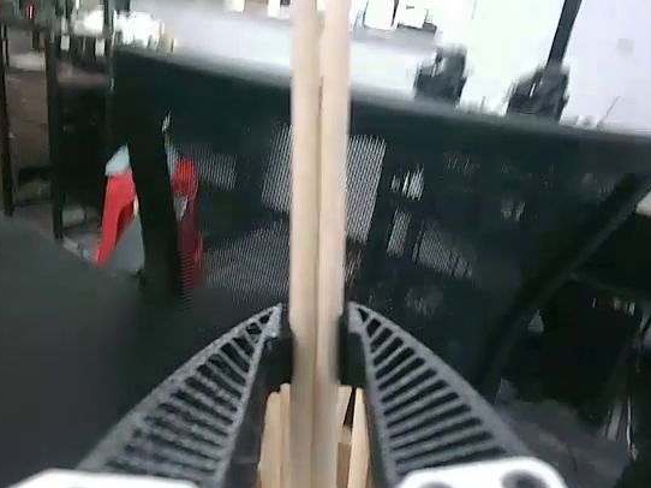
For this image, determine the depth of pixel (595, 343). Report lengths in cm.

Measured from the camera, pixel (595, 343) is 162.0 centimeters away.

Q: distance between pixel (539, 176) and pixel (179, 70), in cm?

distance from pixel (539, 176) to pixel (179, 70) is roughly 28.8 centimeters

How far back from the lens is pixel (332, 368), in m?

The range from the camera to pixel (332, 368) is 0.129 meters.

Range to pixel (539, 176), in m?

From the viewpoint of this photo, pixel (539, 176) is 0.423 meters away.

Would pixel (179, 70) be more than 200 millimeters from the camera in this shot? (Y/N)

Y.

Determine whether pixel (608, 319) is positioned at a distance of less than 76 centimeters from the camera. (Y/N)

N.

